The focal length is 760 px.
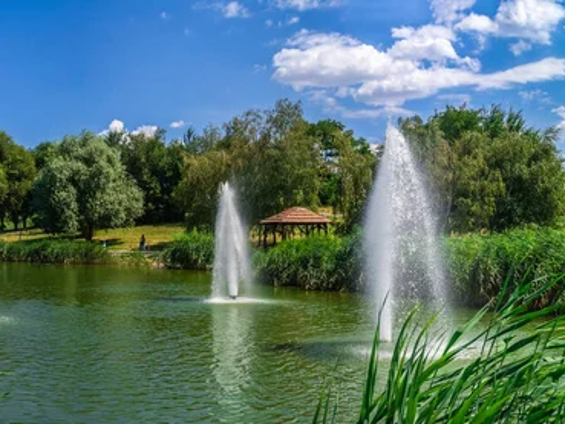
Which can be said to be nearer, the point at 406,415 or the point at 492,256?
the point at 406,415

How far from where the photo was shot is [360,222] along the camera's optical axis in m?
39.7

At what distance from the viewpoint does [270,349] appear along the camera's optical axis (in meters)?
14.3

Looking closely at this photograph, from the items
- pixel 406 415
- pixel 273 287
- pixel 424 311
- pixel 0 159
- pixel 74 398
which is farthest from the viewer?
pixel 0 159

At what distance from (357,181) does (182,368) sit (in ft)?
98.0

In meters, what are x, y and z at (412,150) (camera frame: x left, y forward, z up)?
(-6.82, 39.91, 3.21)

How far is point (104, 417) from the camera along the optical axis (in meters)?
9.15

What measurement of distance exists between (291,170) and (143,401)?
124 ft

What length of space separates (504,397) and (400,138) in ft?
48.9

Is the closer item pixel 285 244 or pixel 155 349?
pixel 155 349

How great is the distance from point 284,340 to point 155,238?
4509 cm

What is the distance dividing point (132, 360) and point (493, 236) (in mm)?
13307

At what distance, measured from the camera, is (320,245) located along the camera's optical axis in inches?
1095

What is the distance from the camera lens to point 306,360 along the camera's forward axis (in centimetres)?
1306

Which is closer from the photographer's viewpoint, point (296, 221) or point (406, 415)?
point (406, 415)

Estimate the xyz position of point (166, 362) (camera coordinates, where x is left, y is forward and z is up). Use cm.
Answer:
(196, 1286, -253)

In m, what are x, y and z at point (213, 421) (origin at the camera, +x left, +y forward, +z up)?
(0.81, 8.95, -2.47)

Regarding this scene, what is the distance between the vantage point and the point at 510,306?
3.86 meters

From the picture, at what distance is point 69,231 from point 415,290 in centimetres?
3709

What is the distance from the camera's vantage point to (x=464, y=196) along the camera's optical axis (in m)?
38.4

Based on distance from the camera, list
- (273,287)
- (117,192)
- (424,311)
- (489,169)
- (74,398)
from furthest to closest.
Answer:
1. (117,192)
2. (489,169)
3. (273,287)
4. (424,311)
5. (74,398)

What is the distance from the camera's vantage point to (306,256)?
27938 mm

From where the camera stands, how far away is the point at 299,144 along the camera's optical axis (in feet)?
158
